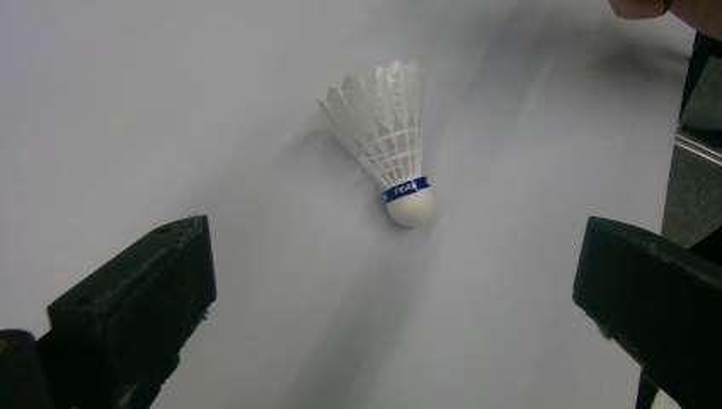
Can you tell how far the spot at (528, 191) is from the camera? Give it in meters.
0.226 metres
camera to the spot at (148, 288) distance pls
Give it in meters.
0.063 metres
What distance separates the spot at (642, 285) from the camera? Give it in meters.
0.071 metres
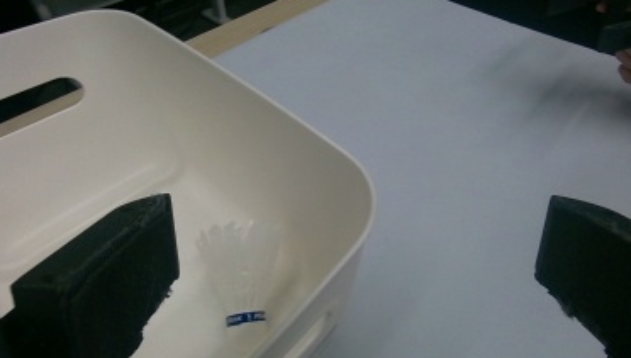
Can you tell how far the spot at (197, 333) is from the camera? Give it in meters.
0.258 metres
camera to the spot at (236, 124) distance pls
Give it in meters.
0.233 metres
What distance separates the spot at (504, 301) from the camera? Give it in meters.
0.280 metres
